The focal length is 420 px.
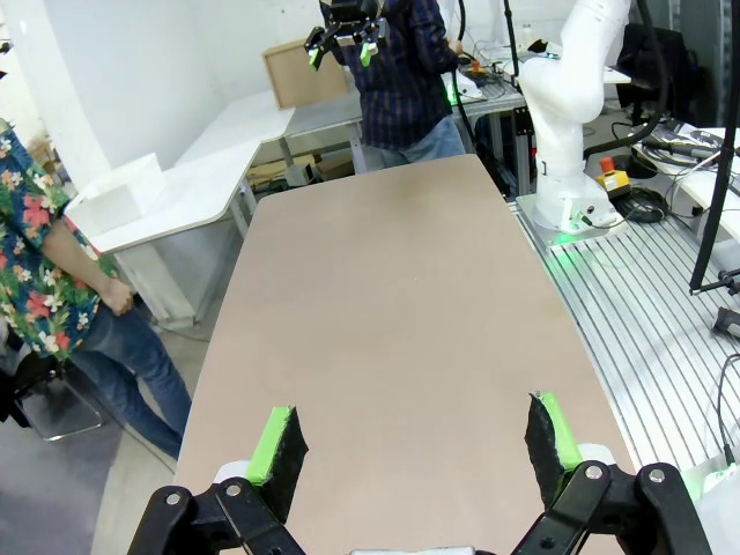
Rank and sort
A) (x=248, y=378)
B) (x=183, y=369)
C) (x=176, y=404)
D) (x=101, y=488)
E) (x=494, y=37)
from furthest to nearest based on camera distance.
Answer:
(x=494, y=37) → (x=183, y=369) → (x=101, y=488) → (x=176, y=404) → (x=248, y=378)

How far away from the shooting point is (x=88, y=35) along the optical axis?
145.7cm

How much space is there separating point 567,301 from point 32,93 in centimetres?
231.2

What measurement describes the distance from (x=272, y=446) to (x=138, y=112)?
244.2 centimetres

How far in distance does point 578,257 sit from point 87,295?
4.113 ft

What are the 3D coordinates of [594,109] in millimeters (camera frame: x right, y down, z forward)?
(462, -364, 730)

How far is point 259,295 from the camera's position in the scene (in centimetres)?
80.1

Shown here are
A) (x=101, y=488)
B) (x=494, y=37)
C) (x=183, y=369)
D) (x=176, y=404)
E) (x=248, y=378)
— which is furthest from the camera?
(x=494, y=37)

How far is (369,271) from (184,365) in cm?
168.7

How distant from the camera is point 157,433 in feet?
4.60

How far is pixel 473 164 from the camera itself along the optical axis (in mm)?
1016

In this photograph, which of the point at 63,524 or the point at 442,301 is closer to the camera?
the point at 442,301

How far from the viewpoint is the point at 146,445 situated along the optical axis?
1692mm

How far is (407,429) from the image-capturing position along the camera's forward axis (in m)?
0.51

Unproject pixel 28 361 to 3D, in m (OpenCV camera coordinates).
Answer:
(-1.920, 0.426, 1.745)

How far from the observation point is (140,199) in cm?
133.3

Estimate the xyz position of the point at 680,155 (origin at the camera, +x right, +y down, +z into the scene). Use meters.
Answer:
(0.891, -0.374, 0.936)

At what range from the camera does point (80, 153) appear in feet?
5.30

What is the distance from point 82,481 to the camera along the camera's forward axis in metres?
1.58

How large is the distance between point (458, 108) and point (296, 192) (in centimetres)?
111.5

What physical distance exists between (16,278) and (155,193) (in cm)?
77.0

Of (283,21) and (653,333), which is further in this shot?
(283,21)
